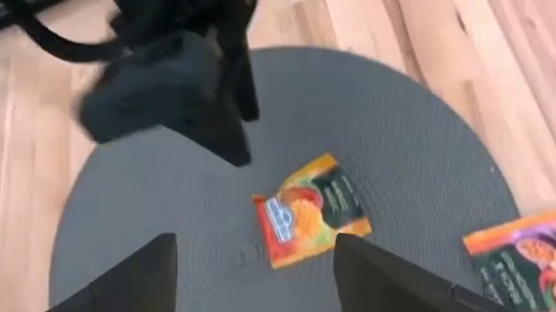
Prompt: How far is the orange tea packet at [311, 211] displaced sideways from the gripper fingers in mm?
Response: 57 millimeters right

Prompt: I need the approach-axis distance from the fingertips to the orange tea packet at [311, 211]. Give it in mm.
Response: 190 millimeters

